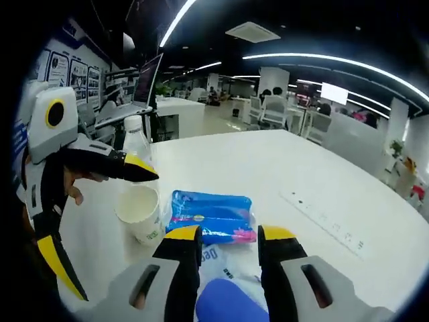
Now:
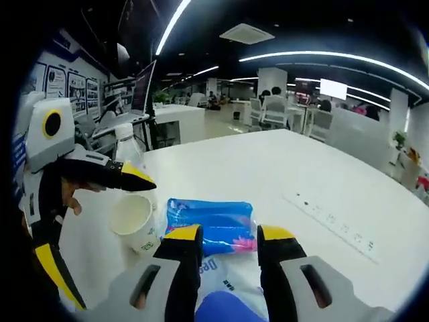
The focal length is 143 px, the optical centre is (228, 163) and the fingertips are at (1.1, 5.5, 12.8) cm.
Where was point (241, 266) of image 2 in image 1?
[240, 256]
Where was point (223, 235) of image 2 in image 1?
[223, 226]
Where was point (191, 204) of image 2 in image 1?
[194, 196]
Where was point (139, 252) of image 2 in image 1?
[142, 241]
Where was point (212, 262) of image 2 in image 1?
[213, 251]
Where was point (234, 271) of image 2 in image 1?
[233, 260]
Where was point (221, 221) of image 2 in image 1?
[222, 213]
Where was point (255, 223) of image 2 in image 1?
[253, 216]
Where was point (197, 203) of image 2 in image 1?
[200, 195]
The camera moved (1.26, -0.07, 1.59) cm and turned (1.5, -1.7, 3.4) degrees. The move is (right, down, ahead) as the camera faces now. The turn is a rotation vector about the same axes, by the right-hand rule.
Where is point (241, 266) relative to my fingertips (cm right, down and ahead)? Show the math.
Match in image 1: (240, 256)
Lens distortion: too large to triangulate
Depth by eye: about 16.2 cm
Right of the camera: about 1.9 cm
Down from the camera: about 14.5 cm
Offset = (right, down, depth) - fingertips = (1.9, 14.5, 16.2) - (1.1, 5.5, 12.8) = (0.8, 9.0, 3.4) cm
Would closing now pinch that exact spot? no
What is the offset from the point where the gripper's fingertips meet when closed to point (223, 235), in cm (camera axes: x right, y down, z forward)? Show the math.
Match in image 1: (223, 226)
Lens distortion: small
With the camera's turn undone = (223, 226) rotated by (-1.5, 1.7, -3.4) degrees = (231, 231)
Shift in x = 231 - 223 = 8 px, too small to triangulate
Depth by eye: about 16.9 cm
Right of the camera: about -0.6 cm
Down from the camera: about 9.4 cm
Offset = (right, down, depth) - fingertips = (-0.6, 9.4, 16.9) - (1.1, 5.5, 12.8) = (-1.7, 3.9, 4.1) cm
Would closing now pinch that exact spot? no
